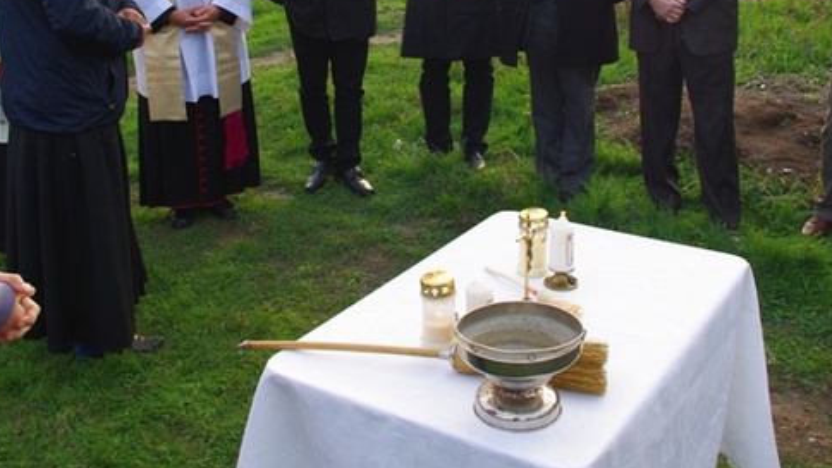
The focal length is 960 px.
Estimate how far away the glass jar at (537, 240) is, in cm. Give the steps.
Edge pixels: (534, 207), (532, 278)
Physical size: about 20.1 cm
Apparent size = sqrt((534 - 532)^2 + (278 - 207)^2) = 71 px
Depth = focal length * physical size / apparent size = 960 * 20.1 / 71 = 271.8 cm
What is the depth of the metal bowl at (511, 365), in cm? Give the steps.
Edge pixels: (453, 341), (585, 341)
Physical size: about 28.2 cm
Apparent size = 585 - 453 = 132 px
Depth = focal length * physical size / apparent size = 960 * 28.2 / 132 = 205.1 cm
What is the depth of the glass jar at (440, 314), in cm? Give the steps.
Edge pixels: (437, 269), (439, 349)
Physical size: about 19.7 cm
Apparent size = sqrt((439 - 437)^2 + (349 - 269)^2) = 80 px
Depth = focal length * physical size / apparent size = 960 * 19.7 / 80 = 236.4 cm
